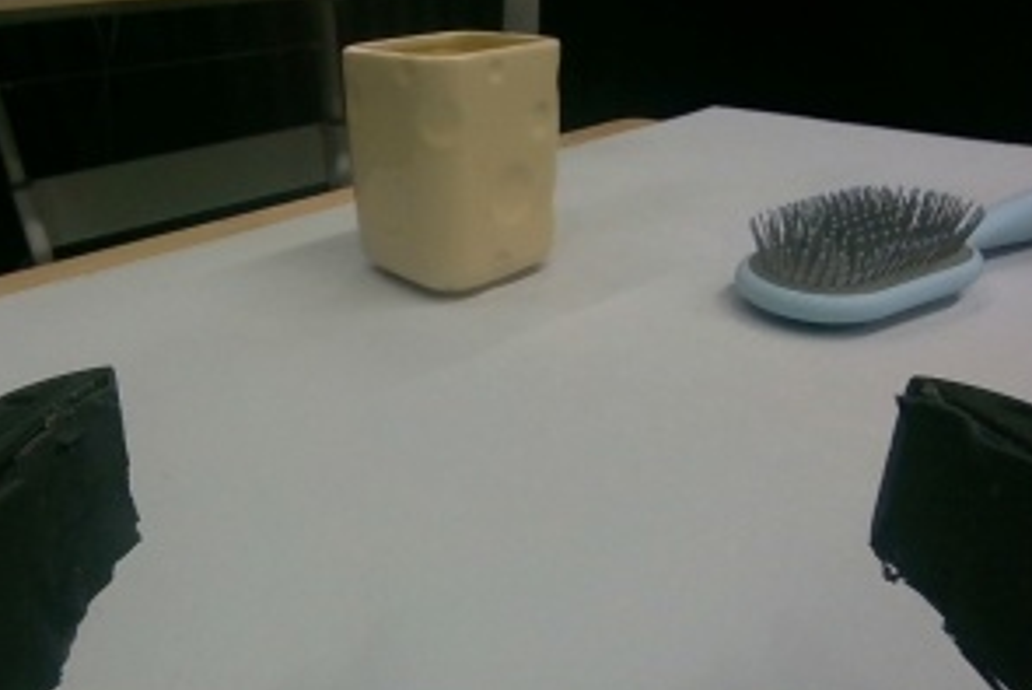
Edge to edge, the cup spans 100mm.
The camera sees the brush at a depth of 327mm.
